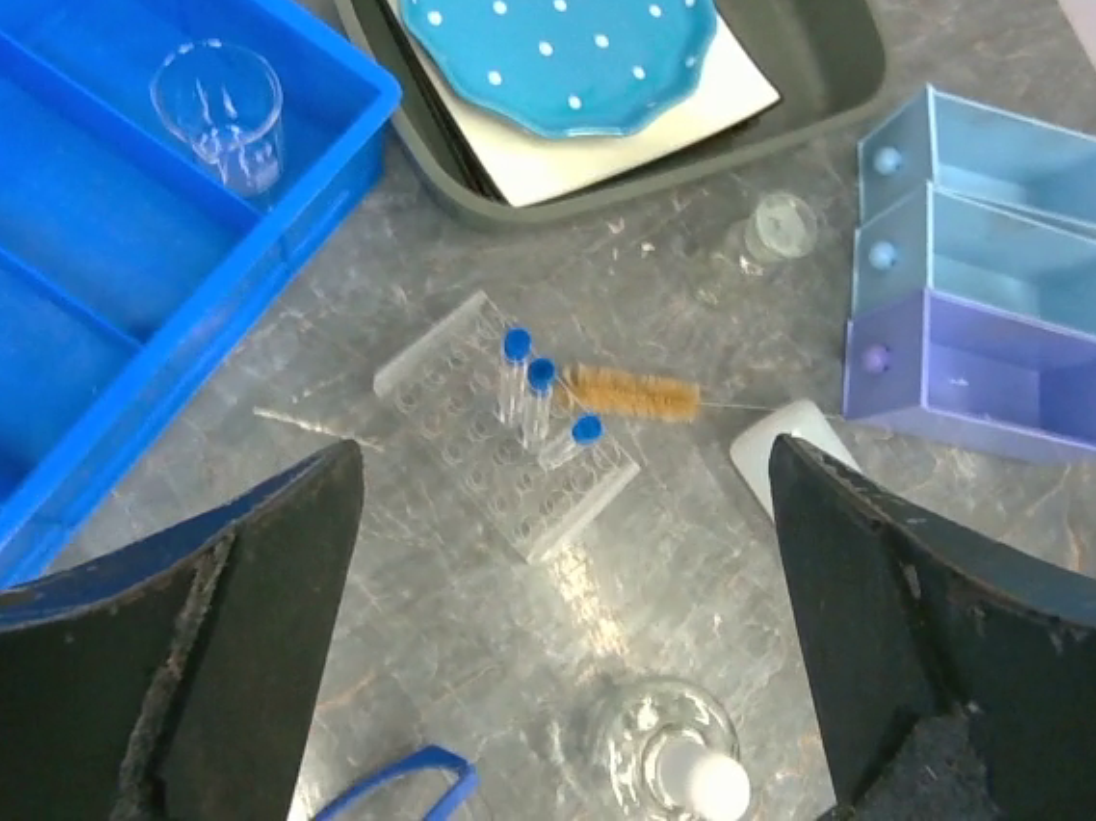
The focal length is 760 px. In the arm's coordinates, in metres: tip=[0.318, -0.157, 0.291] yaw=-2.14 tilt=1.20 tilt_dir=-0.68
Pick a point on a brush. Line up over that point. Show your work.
Brush: pixel (615, 392)
Spot straight below the gripper: (428, 548)
Gap right in the picture: about 0.100 m
Gap up in the picture: about 0.088 m
Picture right, in the arm's axes = (cos(yaw), sin(yaw)) = (cos(-2.14), sin(-2.14)) = (-0.539, -0.842)
Picture up, in the arm's axes = (-sin(yaw), cos(yaw)) = (0.842, -0.539)
Move = gap right * picture right + gap up * picture up = 0.100 * (-0.539, -0.842) + 0.088 * (0.842, -0.539) = (0.020, -0.132) m
Target = tip + move = (0.318, -0.157) + (0.020, -0.132) = (0.338, -0.289) m
Length of the move = sqrt(0.020^2 + (-0.132)^2) = 0.134 m
Lined up before the move (within 0.02 m)? 0.134 >= 0.02, so no
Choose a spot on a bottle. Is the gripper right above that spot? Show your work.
Bottle: pixel (517, 344)
Spot straight below the gripper: (428, 548)
Gap right in the picture: about 0.028 m
Gap up in the picture: about 0.089 m
Picture right, in the arm's axes = (cos(yaw), sin(yaw)) = (cos(-2.14), sin(-2.14)) = (-0.539, -0.842)
Picture up, in the arm's axes = (-sin(yaw), cos(yaw)) = (0.842, -0.539)
Move = gap right * picture right + gap up * picture up = 0.028 * (-0.539, -0.842) + 0.089 * (0.842, -0.539) = (0.060, -0.072) m
Target = tip + move = (0.318, -0.157) + (0.060, -0.072) = (0.378, -0.229) m
Length of the move = sqrt(0.060^2 + (-0.072)^2) = 0.094 m
Lined up (within 0.02 m)? 0.094 >= 0.02, so no
